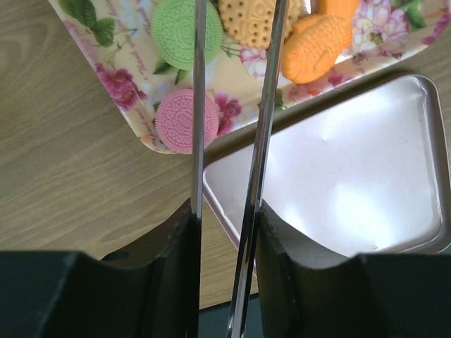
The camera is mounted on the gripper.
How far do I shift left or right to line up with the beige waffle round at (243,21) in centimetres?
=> 1.1 cm to the right
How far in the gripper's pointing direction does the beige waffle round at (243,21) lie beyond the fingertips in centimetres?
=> 9.1 cm
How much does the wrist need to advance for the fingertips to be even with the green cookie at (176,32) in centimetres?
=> 9.2 cm
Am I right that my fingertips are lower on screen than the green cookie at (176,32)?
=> yes
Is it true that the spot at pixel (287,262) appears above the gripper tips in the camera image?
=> no
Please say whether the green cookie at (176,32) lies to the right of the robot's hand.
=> no
